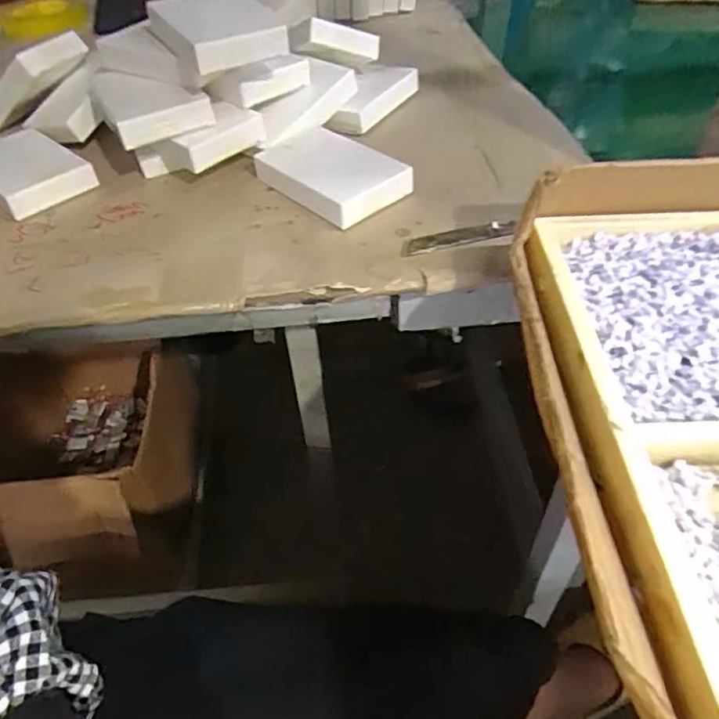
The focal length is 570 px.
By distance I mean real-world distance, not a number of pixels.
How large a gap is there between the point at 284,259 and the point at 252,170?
0.143 meters

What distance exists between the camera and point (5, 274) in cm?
40.0

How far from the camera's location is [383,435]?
125.1cm

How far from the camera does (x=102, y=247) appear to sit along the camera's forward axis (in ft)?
1.385

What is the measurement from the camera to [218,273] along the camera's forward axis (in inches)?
15.30

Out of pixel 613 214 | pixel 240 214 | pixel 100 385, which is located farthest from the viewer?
pixel 100 385

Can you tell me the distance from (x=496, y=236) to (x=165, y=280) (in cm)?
22.6

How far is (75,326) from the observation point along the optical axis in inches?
14.46

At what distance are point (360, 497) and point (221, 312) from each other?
84.3 centimetres

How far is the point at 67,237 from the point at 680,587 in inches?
17.46

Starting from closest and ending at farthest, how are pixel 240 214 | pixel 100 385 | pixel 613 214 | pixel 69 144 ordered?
pixel 613 214 → pixel 240 214 → pixel 69 144 → pixel 100 385

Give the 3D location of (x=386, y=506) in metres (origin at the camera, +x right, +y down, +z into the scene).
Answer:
(0.053, 0.290, 1.133)

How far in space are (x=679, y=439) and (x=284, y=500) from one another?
1.003m

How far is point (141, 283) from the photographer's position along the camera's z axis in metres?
0.380

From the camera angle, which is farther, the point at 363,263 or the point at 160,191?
the point at 160,191

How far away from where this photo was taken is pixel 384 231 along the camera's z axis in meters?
0.411

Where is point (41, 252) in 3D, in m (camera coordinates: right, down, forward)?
(-0.233, -0.079, 0.422)

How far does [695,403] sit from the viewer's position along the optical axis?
273mm

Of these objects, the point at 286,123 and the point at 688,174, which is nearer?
the point at 688,174

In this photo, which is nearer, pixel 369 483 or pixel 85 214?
pixel 85 214

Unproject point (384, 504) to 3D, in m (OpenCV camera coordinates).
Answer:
(0.049, 0.287, 1.142)

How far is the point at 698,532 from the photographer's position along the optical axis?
229mm

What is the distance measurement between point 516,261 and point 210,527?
1010 mm
